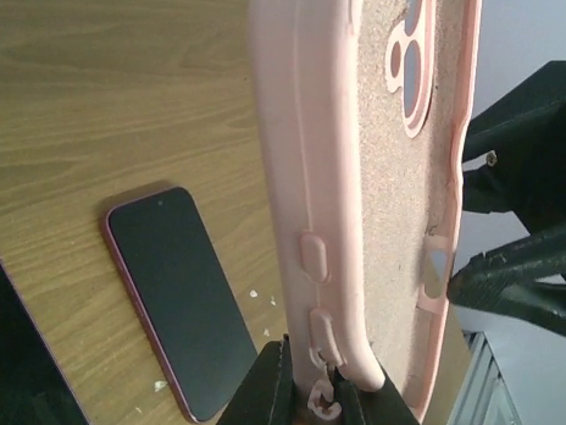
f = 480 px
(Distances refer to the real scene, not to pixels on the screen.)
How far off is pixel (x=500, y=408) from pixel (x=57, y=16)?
734 mm

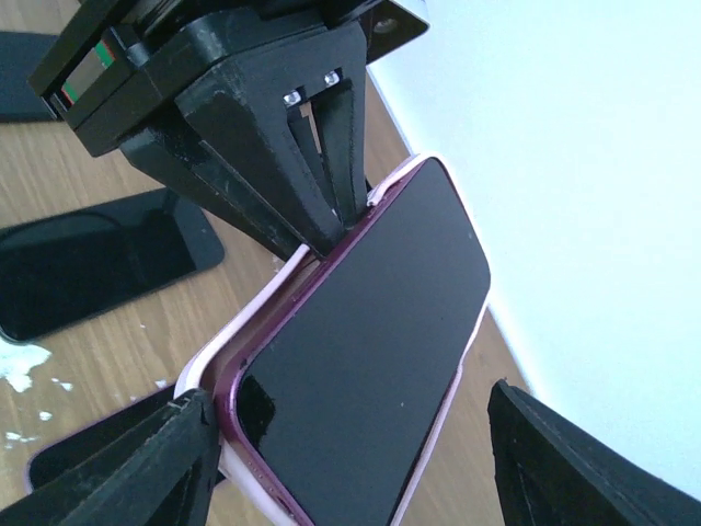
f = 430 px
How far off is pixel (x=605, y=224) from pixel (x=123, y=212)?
449 mm

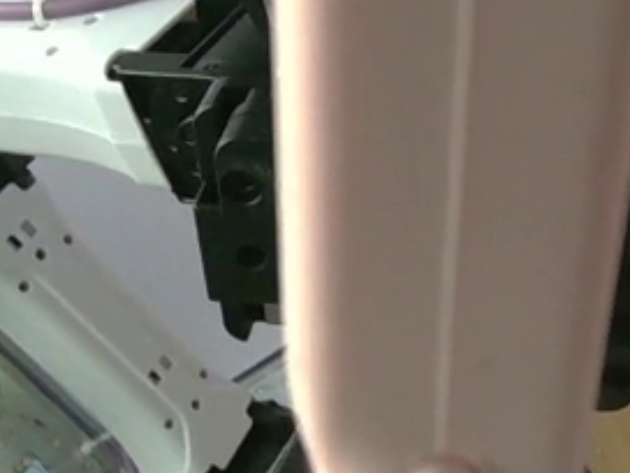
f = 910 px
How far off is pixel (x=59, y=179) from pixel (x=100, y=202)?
41 mm

